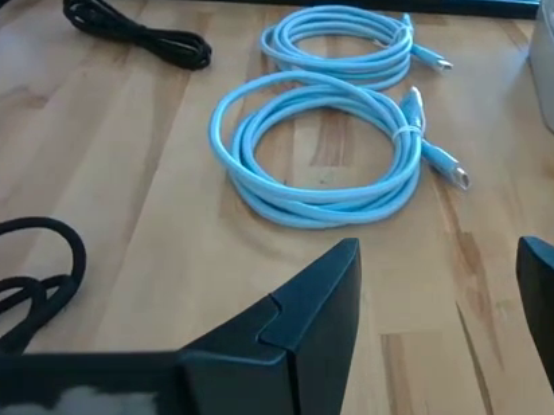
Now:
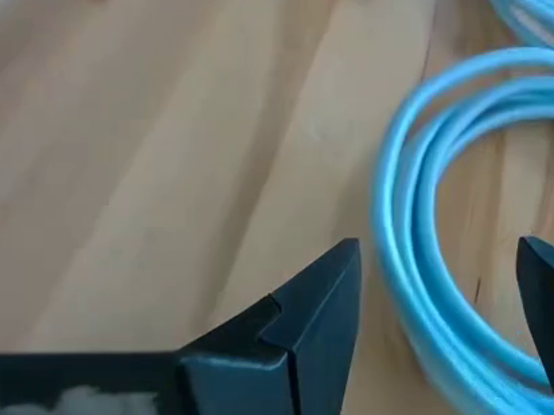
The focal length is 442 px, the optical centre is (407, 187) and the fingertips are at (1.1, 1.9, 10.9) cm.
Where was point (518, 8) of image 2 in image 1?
[289, 64]
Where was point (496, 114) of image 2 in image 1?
[282, 109]
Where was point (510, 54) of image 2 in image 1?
[274, 75]
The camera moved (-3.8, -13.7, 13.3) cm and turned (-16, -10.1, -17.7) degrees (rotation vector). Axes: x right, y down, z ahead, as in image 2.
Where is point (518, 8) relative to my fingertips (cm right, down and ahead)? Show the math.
Match in image 1: (289, 64)
Lens distortion: small
Corrected for the turn = (289, 64) rotated by (16, 10.1, 17.7) degrees = (426, -100)
Parallax in y = -100 − 8 = -108 px
Pixels from centre = -100 − 187 = -287 px
Depth = (focal length × move down − pixels from centre × move ahead) / parallax = (442 × (-13.7) − (-287) × 13.3) / (-108) = (-6055.4 − (-3817.1)) / (-108) = -2238.3 / (-108) = 20.7 cm
Right of the camera = (x − centre x) × depth / focal length = (518 − 407) × 20.7 / 442 = 5.2 cm
Down from the camera = (y − centre y) × depth / focal length = (8 − 187) × 20.7 / 442 = -8.4 cm
Offset = (right, down, depth) − fingertips = (5.2, -8.4, 20.7) − (1.1, 1.9, 10.9) = (4.1, -10.3, 9.8) cm
Would closing now pinch that exact spot? no
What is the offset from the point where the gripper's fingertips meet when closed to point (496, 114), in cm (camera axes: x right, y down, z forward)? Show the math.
Match in image 1: (282, 109)
Lens distortion: small
Corrected for the turn = (282, 109) rotated by (16, 10.1, 17.7) degrees = (405, -49)
Parallax in y = -49 − 114 = -163 px
Pixels from centre = -49 − 187 = -236 px
Depth = (focal length × move down − pixels from centre × move ahead) / parallax = (442 × (-13.7) − (-236) × 13.3) / (-163) = (-6055.4 − (-3138.8)) / (-163) = -2916.6 / (-163) = 17.9 cm
Right of the camera = (x − centre x) × depth / focal length = (496 − 407) × 17.9 / 442 = 3.6 cm
Down from the camera = (y − centre y) × depth / focal length = (114 − 187) × 17.9 / 442 = -3.0 cm
Offset = (right, down, depth) − fingertips = (3.6, -3.0, 17.9) − (1.1, 1.9, 10.9) = (2.5, -4.9, 7.0) cm
Would closing now pinch that exact spot? no
